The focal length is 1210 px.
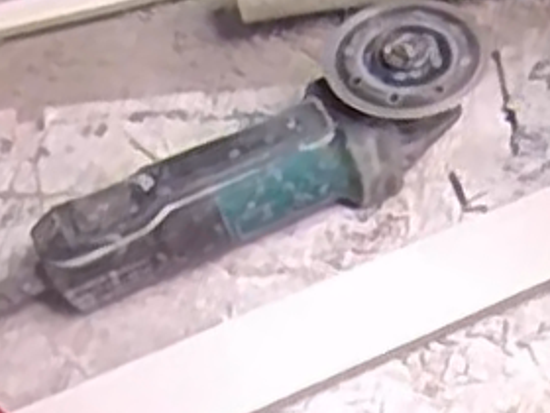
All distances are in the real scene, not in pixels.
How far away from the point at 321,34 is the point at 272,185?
17.2cm

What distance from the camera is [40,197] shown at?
0.79 m

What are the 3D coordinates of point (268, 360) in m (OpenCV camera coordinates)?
(-0.004, 0.097, 0.768)

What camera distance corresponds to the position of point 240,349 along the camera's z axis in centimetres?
74.7

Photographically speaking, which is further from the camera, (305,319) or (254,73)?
(254,73)

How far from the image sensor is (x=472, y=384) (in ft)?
2.21

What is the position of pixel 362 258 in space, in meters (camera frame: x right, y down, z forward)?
(0.053, 0.032, 0.736)

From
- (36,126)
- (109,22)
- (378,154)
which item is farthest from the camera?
(109,22)

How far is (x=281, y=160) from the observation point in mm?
715

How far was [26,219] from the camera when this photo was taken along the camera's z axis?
79.4cm

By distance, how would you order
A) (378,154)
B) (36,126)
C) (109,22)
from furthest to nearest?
(109,22), (36,126), (378,154)

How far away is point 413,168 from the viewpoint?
0.76 metres

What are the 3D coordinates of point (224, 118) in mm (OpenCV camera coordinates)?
(-33, -58, 818)

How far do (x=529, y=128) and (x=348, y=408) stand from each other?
21.6cm

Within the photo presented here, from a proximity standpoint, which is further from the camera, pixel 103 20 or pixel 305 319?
pixel 103 20

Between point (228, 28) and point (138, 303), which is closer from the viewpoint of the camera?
point (138, 303)

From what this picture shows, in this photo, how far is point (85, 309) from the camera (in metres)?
0.73

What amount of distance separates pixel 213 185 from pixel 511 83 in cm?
22.9

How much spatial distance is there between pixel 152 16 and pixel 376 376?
357 millimetres

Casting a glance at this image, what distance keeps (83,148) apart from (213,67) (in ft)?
0.39

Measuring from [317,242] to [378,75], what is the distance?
11.3 centimetres

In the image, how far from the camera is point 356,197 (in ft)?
2.44

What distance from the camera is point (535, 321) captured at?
0.69 metres
